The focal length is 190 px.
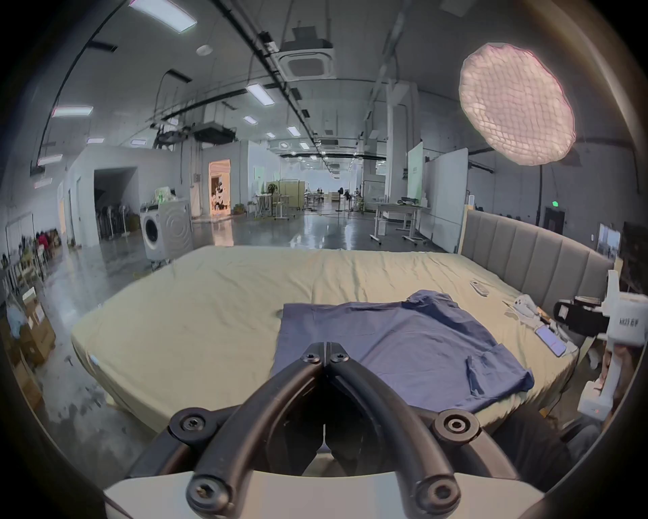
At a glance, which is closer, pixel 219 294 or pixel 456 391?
pixel 456 391

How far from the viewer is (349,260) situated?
1.063m

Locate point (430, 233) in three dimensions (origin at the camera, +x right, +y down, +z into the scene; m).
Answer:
(2.234, -0.551, 3.618)

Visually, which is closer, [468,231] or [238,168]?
[468,231]

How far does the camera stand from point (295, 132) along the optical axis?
263.24 inches

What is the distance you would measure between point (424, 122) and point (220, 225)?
8465 millimetres

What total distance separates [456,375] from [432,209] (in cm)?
396.7

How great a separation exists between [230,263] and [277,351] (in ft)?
2.342

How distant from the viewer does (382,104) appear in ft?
18.275

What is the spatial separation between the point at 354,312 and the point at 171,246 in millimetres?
2669

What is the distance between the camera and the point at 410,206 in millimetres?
3236

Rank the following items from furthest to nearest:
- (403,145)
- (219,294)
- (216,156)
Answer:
(216,156), (403,145), (219,294)

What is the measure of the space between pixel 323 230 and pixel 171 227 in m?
3.153

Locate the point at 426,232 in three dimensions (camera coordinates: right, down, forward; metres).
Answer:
(2.274, -0.613, 3.857)

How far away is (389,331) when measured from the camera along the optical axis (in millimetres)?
498

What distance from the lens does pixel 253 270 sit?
892 mm

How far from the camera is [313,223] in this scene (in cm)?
530.1

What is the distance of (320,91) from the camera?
5466mm

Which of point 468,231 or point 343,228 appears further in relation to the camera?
point 343,228

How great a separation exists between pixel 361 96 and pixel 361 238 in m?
6.253

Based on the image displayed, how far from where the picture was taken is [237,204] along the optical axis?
6886 millimetres

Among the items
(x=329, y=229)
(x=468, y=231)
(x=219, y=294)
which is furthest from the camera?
(x=329, y=229)

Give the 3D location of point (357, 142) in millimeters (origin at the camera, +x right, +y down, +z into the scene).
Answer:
(1442, -5034, 7184)
